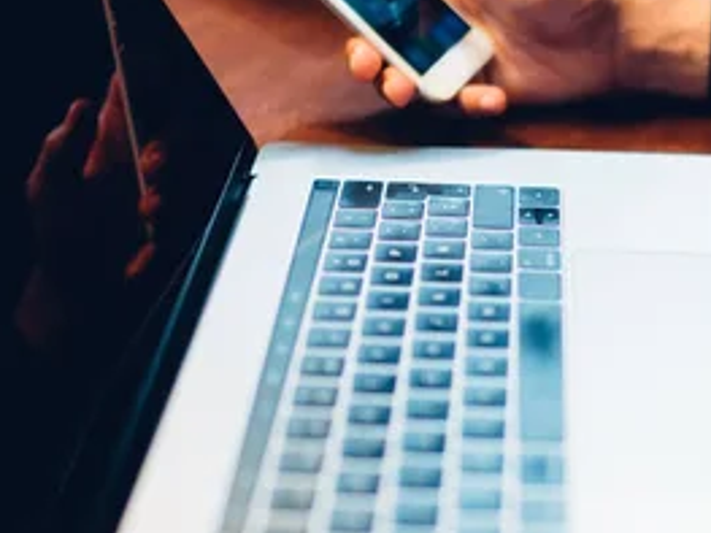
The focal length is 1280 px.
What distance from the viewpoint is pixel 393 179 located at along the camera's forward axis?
2.14ft

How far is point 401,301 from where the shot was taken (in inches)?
21.8

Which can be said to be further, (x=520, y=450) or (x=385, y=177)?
(x=385, y=177)

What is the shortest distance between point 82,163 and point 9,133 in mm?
41

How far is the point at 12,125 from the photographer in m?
0.51

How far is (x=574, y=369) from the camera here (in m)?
0.51

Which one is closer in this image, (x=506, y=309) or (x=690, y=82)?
(x=506, y=309)

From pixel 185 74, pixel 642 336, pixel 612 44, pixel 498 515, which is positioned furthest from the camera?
pixel 612 44

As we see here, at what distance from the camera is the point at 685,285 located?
0.55 meters

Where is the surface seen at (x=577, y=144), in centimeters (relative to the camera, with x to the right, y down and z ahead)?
(12, -7, 71)

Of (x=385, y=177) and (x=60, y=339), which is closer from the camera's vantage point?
(x=60, y=339)

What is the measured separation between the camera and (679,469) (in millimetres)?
451

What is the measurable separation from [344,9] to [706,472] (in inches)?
15.0

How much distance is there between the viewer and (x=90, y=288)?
508 mm

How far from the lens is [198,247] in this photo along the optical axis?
0.59m

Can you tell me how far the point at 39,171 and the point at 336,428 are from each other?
0.16 m

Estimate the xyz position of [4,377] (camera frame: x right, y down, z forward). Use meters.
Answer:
(-0.12, 0.04, 0.45)

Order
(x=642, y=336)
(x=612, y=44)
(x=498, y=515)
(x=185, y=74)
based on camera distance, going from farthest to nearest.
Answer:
(x=612, y=44), (x=185, y=74), (x=642, y=336), (x=498, y=515)

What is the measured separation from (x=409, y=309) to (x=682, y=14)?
0.32 meters

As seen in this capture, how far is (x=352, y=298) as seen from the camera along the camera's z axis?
1.82ft

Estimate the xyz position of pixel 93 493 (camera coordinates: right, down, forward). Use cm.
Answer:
(-9, 8, 46)

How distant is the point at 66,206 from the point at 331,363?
4.8 inches

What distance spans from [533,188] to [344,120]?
15 centimetres
